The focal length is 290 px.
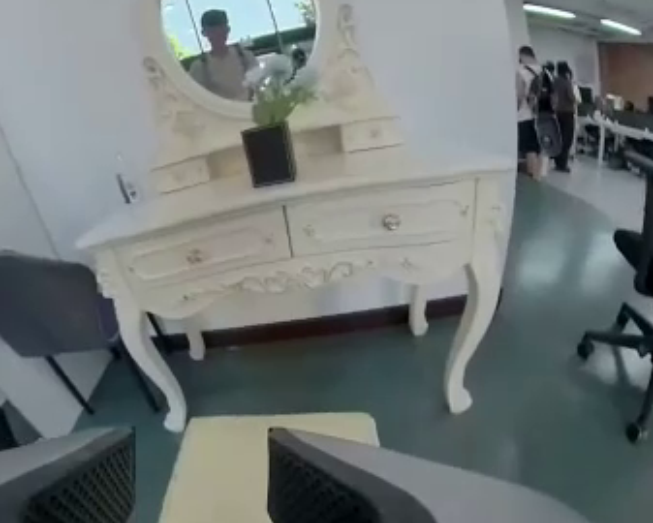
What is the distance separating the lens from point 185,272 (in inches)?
24.33

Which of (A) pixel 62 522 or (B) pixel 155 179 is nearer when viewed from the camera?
(A) pixel 62 522

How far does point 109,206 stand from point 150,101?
0.42 metres

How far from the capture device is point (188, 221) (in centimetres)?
56.8

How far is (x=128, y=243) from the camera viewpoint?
1.844 ft

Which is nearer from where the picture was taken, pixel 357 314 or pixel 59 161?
pixel 59 161

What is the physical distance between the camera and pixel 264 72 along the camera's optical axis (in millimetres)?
574

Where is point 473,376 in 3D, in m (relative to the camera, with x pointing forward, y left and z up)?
(1.068, -0.556, -0.399)

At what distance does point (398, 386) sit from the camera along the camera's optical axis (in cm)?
106.4

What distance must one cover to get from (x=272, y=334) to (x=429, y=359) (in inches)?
25.65

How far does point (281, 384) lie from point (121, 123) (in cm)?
112.9

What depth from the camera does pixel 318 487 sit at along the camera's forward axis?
7.6cm

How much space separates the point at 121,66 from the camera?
705 millimetres

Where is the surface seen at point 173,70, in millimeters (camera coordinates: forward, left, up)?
(738, 417, 604)

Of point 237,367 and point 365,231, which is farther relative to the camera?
point 237,367

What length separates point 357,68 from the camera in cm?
85.3

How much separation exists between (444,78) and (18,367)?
5.905 ft

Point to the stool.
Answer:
(223,491)
